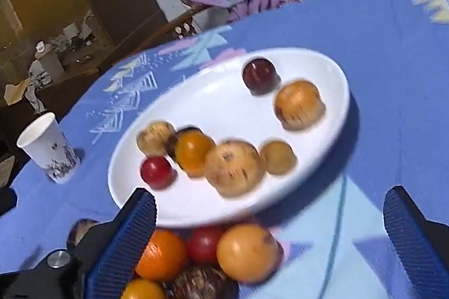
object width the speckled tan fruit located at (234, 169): 45 mm
